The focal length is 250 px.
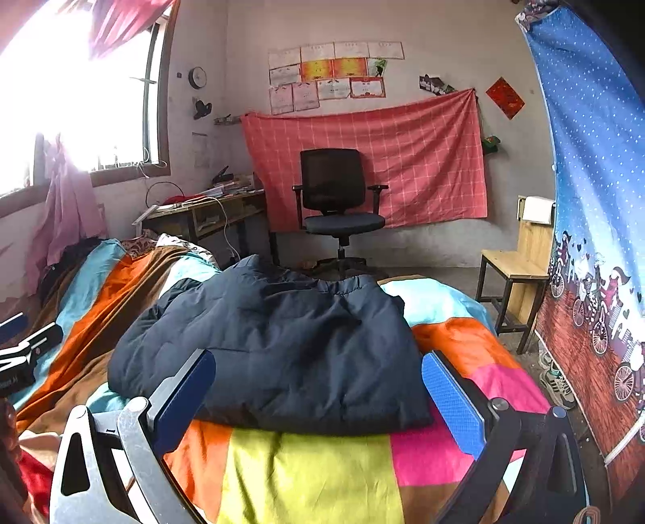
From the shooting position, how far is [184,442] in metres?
0.27

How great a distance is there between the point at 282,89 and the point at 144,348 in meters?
2.07

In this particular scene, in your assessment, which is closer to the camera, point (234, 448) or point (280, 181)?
point (234, 448)

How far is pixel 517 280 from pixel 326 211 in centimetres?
135.1

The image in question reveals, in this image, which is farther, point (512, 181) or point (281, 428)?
point (512, 181)

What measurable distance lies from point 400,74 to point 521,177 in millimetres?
1311

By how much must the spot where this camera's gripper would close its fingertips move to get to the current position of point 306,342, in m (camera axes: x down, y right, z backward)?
(0.040, -0.018, -0.169)

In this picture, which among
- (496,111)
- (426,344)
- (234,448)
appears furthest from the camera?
(496,111)

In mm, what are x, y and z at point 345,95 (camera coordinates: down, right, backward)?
(-1423, 193, -1514)

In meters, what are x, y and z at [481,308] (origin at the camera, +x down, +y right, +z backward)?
(0.075, 0.421, -0.543)

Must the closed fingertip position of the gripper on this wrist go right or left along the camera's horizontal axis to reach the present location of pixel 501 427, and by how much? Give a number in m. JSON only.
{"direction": "right", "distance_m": 0.055}

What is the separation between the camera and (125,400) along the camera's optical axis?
0.30 metres

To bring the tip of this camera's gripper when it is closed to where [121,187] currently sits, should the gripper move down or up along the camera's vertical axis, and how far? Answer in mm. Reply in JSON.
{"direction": "up", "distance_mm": 492}

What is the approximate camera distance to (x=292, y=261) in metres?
2.14

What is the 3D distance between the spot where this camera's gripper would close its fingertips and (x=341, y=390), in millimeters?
154

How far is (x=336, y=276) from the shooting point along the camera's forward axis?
186.5cm

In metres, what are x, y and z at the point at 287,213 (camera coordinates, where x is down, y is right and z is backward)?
(-0.523, -0.256, -1.883)

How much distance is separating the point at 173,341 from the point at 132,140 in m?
1.37

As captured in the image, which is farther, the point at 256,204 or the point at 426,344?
the point at 256,204

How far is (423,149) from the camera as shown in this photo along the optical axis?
1554mm

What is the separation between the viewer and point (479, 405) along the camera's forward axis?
64mm

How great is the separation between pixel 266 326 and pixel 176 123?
1601 millimetres

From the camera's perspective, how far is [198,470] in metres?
0.22

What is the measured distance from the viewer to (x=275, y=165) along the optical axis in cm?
174.8

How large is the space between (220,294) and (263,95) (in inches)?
78.99

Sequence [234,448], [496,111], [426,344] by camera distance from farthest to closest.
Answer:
1. [496,111]
2. [426,344]
3. [234,448]

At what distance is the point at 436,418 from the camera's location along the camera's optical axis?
0.27 meters
